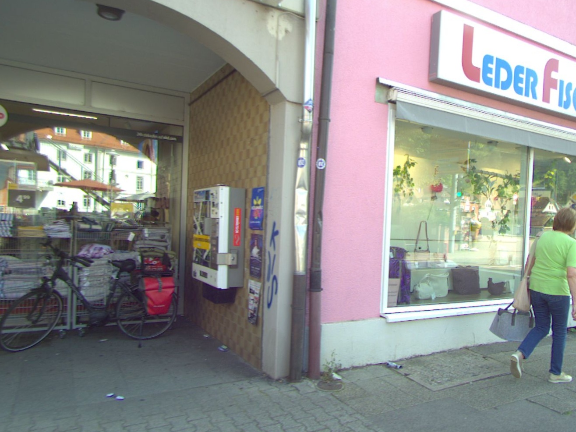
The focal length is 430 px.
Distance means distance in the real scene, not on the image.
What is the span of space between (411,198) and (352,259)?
206 centimetres

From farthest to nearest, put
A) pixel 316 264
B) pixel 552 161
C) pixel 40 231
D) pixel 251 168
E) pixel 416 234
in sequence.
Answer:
pixel 552 161
pixel 416 234
pixel 40 231
pixel 251 168
pixel 316 264

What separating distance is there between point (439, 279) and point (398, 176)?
1.48 m

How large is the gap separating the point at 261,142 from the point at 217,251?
118 cm

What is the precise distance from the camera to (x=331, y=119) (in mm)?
4177

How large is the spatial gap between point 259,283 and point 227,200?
949mm

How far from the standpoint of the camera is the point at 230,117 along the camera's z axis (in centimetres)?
488

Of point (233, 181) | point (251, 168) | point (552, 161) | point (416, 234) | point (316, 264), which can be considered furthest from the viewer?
point (552, 161)

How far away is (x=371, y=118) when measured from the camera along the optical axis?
4.44 meters

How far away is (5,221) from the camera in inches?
206

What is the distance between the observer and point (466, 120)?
16.4 ft

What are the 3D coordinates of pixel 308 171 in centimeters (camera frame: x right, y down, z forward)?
(20, -40, 406)

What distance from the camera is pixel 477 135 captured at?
5.44 meters

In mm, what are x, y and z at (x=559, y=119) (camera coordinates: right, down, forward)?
(3847, -1315, 6008)

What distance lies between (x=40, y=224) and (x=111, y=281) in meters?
1.36

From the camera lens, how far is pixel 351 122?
434 cm

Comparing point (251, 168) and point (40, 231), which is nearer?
point (251, 168)

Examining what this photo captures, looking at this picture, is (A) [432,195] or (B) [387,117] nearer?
(B) [387,117]

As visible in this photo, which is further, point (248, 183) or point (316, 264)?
point (248, 183)

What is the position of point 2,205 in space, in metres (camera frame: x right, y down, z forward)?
(-3.58, -0.13, 5.56)

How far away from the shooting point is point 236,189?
4532 millimetres

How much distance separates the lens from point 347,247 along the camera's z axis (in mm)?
4309

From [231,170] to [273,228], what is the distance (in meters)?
1.20
